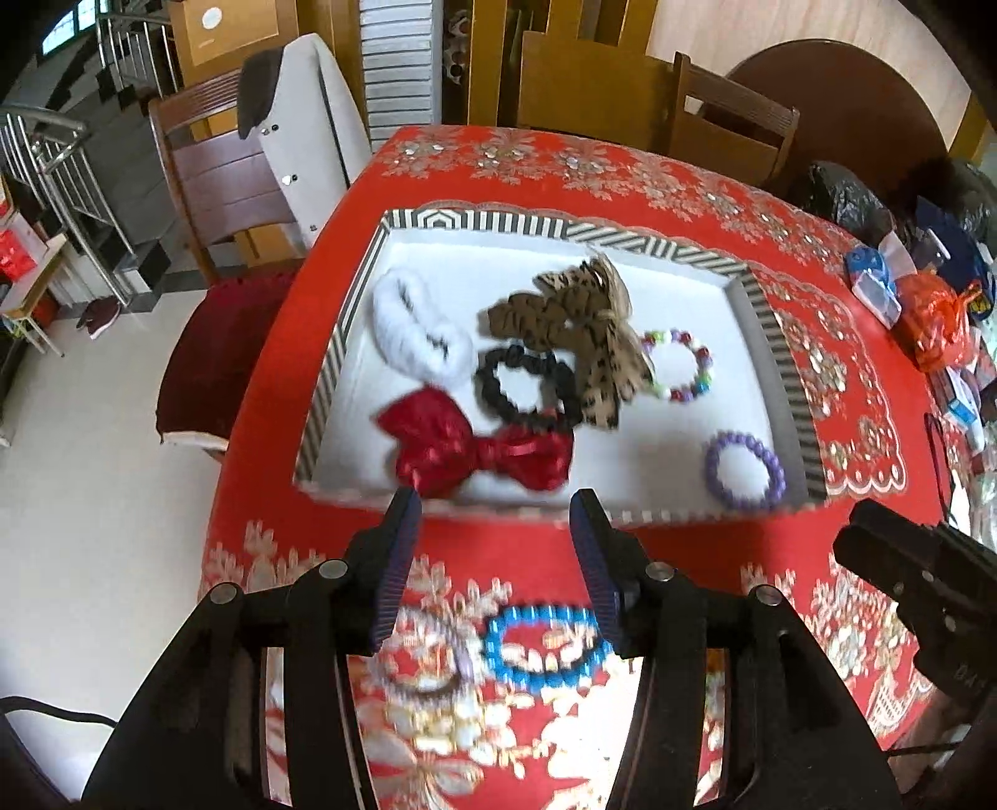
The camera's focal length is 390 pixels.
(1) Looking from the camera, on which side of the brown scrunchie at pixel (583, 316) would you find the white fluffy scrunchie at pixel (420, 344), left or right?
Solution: left
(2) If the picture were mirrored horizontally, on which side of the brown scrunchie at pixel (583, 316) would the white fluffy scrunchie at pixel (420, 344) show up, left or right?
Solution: right
